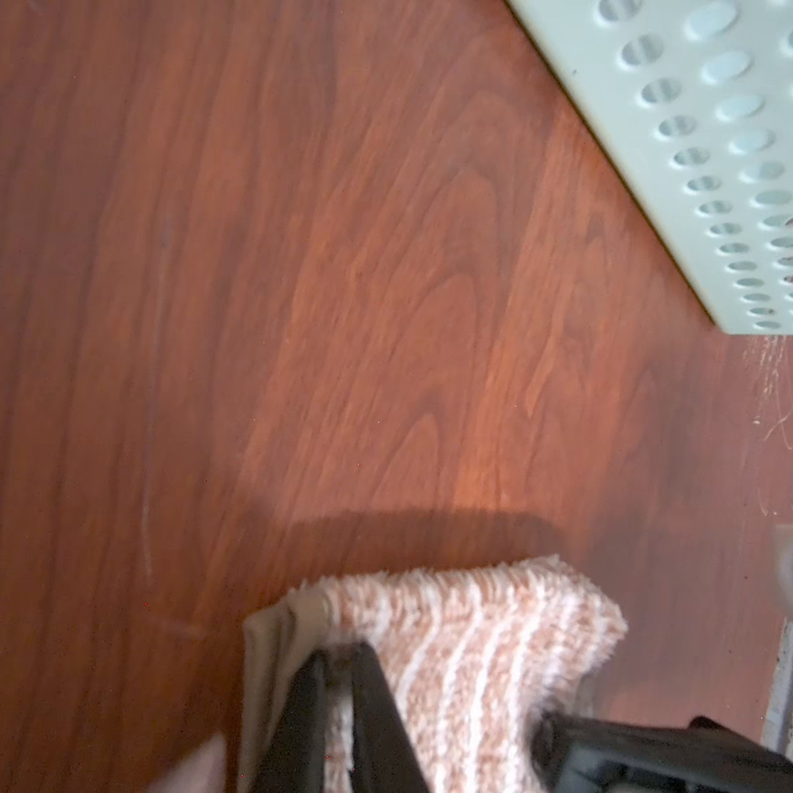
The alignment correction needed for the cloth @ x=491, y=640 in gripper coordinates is 2 inches to the right and 1 inch down.
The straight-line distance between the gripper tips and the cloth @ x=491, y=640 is 2 inches.
